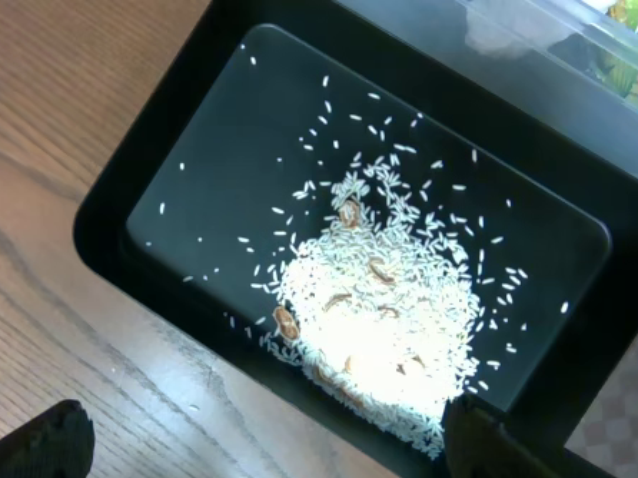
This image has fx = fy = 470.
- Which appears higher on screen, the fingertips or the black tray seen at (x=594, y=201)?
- The black tray seen at (x=594, y=201).
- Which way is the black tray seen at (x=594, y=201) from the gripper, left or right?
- Right.
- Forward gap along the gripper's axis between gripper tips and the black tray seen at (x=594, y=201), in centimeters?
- 17.1 cm.
